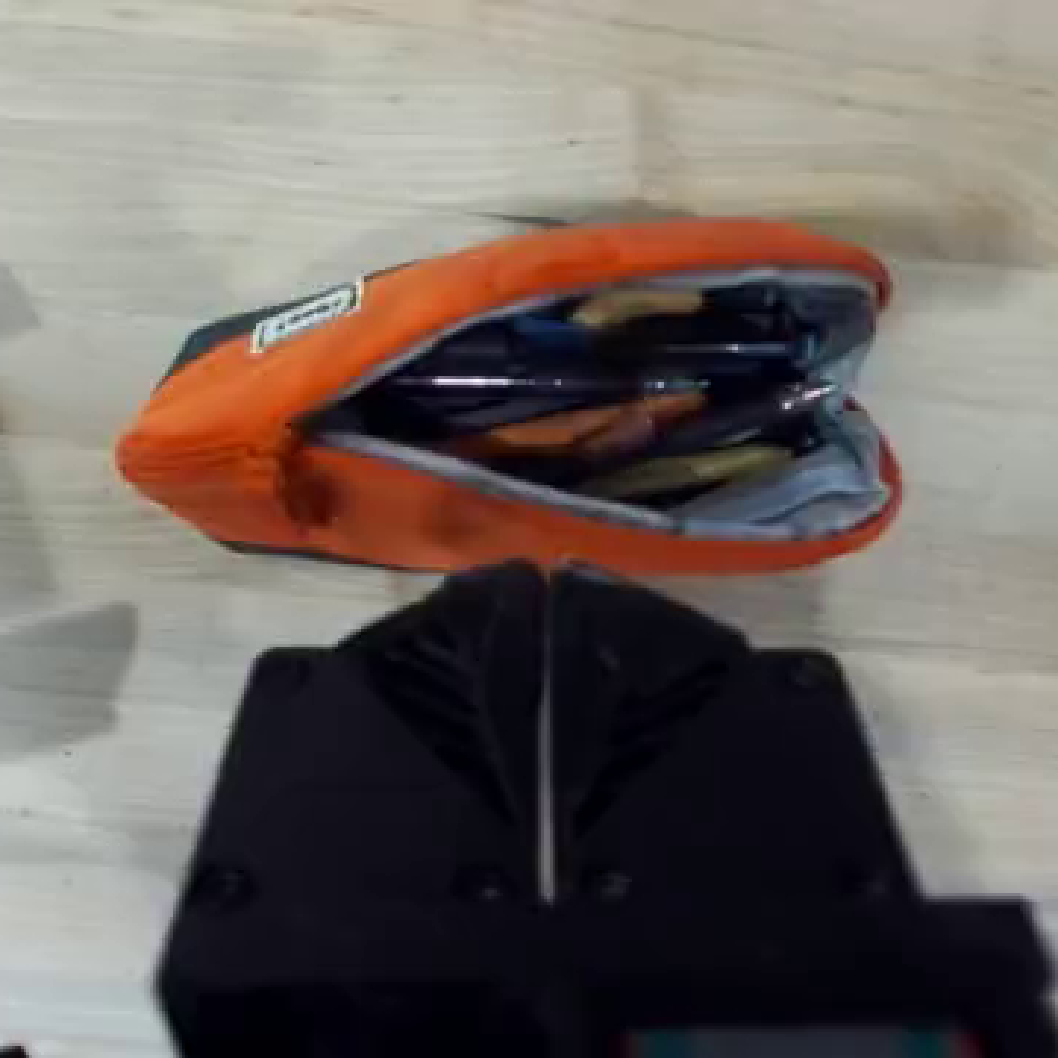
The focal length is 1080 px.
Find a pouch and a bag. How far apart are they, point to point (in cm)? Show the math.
Pouch: at (254, 451), depth: about 27.2 cm
Bag: at (339, 436), depth: about 27.8 cm
Difference across the image: about 2.1 cm
Depth difference = 27.8 - 27.2 = 0.6 cm
Distance = sqrt(difference across the image^2 + depth difference^2) = sqrt(2.1^2 + 0.6^2) = 2.2 cm
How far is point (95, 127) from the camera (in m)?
0.357
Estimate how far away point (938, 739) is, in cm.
38.3
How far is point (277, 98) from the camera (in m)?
0.354
